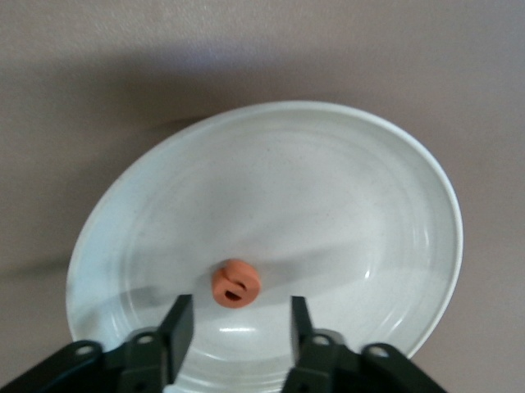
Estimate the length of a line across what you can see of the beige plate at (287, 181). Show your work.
True size ≈ 18.7 cm
Edges: (75, 247), (463, 247)
Size in the image = 463 − 75 = 388 px
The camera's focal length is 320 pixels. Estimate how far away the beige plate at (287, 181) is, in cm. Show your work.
Depth = focal length × true size ÷ size in the image = 320 × 18.7 ÷ 388 = 15.4 cm
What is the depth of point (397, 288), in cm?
19.2
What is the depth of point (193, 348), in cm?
18.5
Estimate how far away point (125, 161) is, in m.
0.144
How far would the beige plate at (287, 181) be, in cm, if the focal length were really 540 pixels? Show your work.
Depth = focal length × true size ÷ size in the image = 540 × 18.7 ÷ 388 = 26.0 cm
